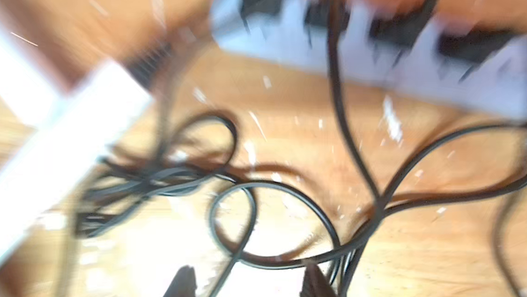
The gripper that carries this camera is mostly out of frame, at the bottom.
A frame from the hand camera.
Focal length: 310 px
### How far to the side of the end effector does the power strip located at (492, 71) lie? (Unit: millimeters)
right by 154 mm

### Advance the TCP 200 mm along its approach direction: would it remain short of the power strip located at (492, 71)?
no

